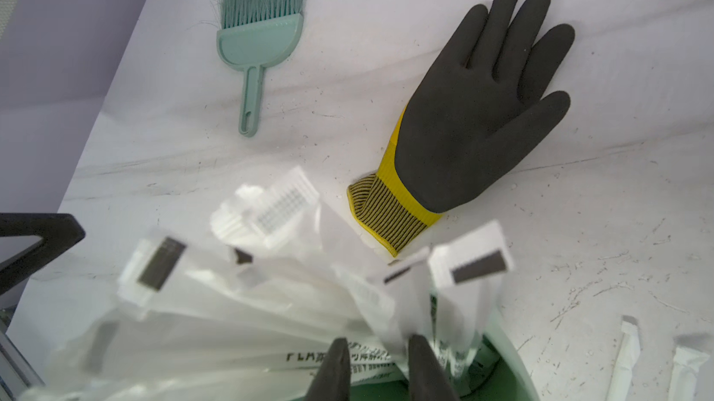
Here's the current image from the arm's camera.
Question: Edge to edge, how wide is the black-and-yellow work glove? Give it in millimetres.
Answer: 106

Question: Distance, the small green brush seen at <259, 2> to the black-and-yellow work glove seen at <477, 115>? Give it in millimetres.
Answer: 295

